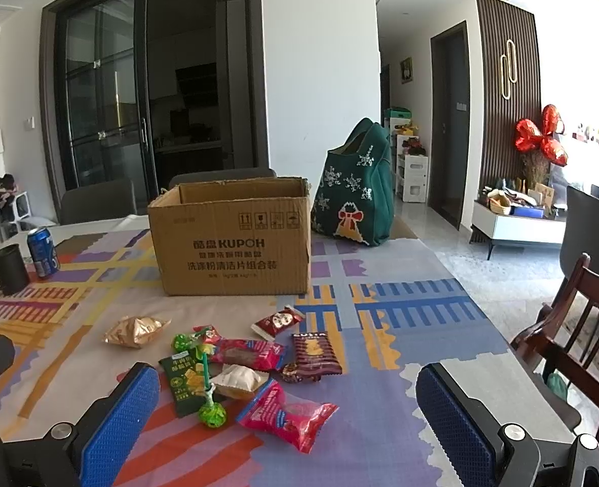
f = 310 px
Q1. Distance, the spot at pixel (437, 379) to the green packet seen at (188, 383)? Reply in plain English.
A1. The vector from the spot at pixel (437, 379) to the green packet seen at (188, 383) has a length of 0.274 m.

Q2. At what distance from the camera does the green packet seen at (188, 383) appear? Reply in plain English.
A2. The estimated depth of the green packet seen at (188, 383) from the camera is 0.286 m.

Q3. Quick sanity check: the pink packet seen at (287, 416) more than 0.3 m out from the camera?
A3. no

Q4. Which has the larger distance to the camera, the green bag seen at (354, 198) or the brown biscuit packet seen at (316, 351)? Reply in plain English.
A4. Comparing the brown biscuit packet seen at (316, 351) and the green bag seen at (354, 198), the more distant object is the green bag.

Q5. Tell me the distance from the viewpoint to the spot at pixel (437, 379). Reply in plain English.
A5. Seen from the camera, the spot at pixel (437, 379) lies at a depth of 0.089 m.

Q6. Given 0.2 m, is the spot at pixel (316, 266) nearer the camera than that?
A6. no

Q7. Is the spot at pixel (306, 218) nearer the camera than the spot at pixel (333, 236), or is it the reverse? Reply in plain English.
A7. Comparing how far the spot at pixel (306, 218) and the spot at pixel (333, 236) are from the camera, the nearer is the spot at pixel (306, 218).

Q8. Is it the spot at pixel (363, 98) or the spot at pixel (385, 57) that's farther from the camera? Reply in plain English.
A8. As for the spot at pixel (363, 98) and the spot at pixel (385, 57), the farther away is the spot at pixel (385, 57).

